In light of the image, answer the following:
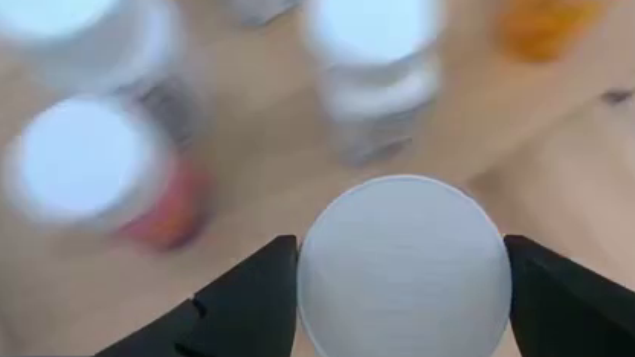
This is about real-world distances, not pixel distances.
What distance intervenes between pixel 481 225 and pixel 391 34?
0.258 feet

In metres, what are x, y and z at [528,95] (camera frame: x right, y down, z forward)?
(0.103, -0.040, 0.231)

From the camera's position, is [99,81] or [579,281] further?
[99,81]

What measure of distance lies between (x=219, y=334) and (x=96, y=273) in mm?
174

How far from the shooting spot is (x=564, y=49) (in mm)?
228

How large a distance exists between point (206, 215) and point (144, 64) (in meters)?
0.076

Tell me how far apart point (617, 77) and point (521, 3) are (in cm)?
6.5

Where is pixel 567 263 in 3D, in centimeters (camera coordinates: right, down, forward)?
(4.5, 1.5, 8.6)

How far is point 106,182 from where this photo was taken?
0.494 ft

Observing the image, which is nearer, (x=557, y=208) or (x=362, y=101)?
(x=362, y=101)

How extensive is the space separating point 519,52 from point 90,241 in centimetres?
21.7

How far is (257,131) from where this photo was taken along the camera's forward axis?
232 millimetres

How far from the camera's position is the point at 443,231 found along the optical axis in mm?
101

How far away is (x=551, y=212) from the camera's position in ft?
1.178

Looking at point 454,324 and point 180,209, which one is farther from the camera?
point 180,209

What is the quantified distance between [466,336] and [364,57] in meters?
0.090

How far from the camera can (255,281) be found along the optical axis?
0.269ft

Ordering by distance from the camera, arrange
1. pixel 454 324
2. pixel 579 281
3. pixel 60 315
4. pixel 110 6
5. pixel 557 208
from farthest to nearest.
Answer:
pixel 557 208 → pixel 60 315 → pixel 110 6 → pixel 454 324 → pixel 579 281

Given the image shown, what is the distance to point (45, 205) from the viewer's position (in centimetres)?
14.8

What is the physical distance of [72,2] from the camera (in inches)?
5.99

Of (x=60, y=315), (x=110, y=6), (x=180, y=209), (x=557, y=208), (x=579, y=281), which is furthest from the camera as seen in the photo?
(x=557, y=208)

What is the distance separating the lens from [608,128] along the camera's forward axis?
374 millimetres

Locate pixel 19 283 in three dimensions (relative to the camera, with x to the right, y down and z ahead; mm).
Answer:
(-125, 44, 218)
